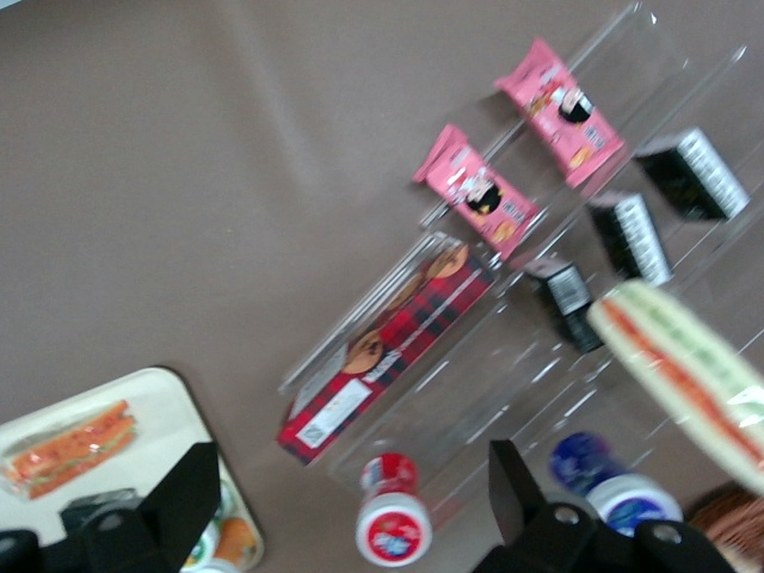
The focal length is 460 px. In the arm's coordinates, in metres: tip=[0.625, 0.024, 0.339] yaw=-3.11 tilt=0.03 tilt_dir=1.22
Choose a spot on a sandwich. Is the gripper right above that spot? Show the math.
Sandwich: at (684, 371)
Going straight down, the gripper lands at: (382, 288)
Gap right in the image ≈ 0.199 m
Gap up in the image ≈ -0.026 m
Image right, in the arm's axes = (cos(yaw), sin(yaw)) = (cos(-3.11), sin(-3.11)) = (-1.000, -0.032)
Image up, in the arm's axes = (-sin(yaw), cos(yaw)) = (0.032, -1.000)
Move = gap right · image right + gap up · image up = 0.199 · (-1.000, -0.032) + (-0.026) · (0.032, -1.000) = (-0.200, 0.020) m
Target = tip + move = (0.625, 0.024) + (-0.200, 0.020) = (0.425, 0.044) m
Length of the move = √((-0.200)² + 0.020²) = 0.201 m
Lined up (within 0.02 m)? 0.201 ≥ 0.02, so no
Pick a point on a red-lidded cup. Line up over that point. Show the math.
Red-lidded cup: at (395, 524)
Going straight down, the gripper lands at: (382, 288)
Gap right in the image ≈ 0.011 m
Gap up in the image ≈ -0.158 m
Image right, in the arm's axes = (cos(yaw), sin(yaw)) = (cos(-3.11), sin(-3.11)) = (-1.000, -0.032)
Image up, in the arm's axes = (-sin(yaw), cos(yaw)) = (0.032, -1.000)
Move = gap right · image right + gap up · image up = 0.011 · (-1.000, -0.032) + (-0.158) · (0.032, -1.000) = (-0.016, 0.158) m
Target = tip + move = (0.625, 0.024) + (-0.016, 0.158) = (0.609, 0.182) m
Length of the move = √((-0.016)² + 0.158²) = 0.159 m
Lined up before moving (within 0.02 m)? 0.159 ≥ 0.02, so no
